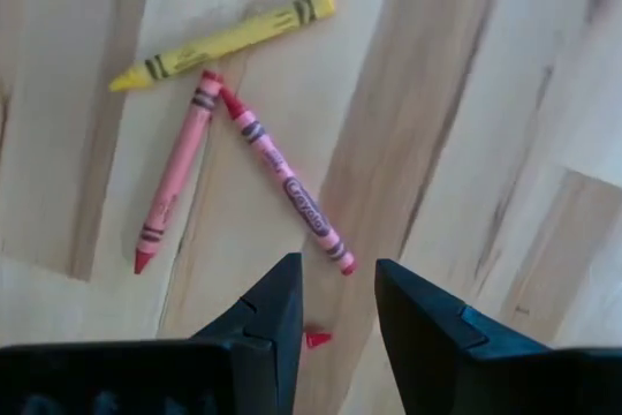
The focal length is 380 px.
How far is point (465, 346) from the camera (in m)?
0.061
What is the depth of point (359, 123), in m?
0.155
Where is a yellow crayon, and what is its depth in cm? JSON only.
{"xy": [285, 19], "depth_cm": 14.3}
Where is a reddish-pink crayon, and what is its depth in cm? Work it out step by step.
Position in the image: (256, 136)
Edge pixels: (222, 87), (351, 272)
Span in pixels = √((351 - 222)² + (272 - 87)²) = 226 px
True span ≈ 9.6 cm
Distance = focal length × true span / span in pixels = 380 × 9.6 / 226 = 16.1 cm
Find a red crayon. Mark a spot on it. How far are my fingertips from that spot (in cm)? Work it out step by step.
Where the fingertips would meet: pixel (348, 272), depth ≈ 10.9 cm
Red crayon: pixel (182, 156), depth ≈ 15.4 cm
Forward = object depth - fingertip depth = 15.4 - 10.9 = 4.5 cm
Right of the fingertips ≈ -6.4 cm
Down from the fingertips ≈ -4.0 cm
Total distance = √(forward² + right² + down²) = √(4.5² + (-6.4)² + (-4.0)²) = 8.8 cm
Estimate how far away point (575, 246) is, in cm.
17.0
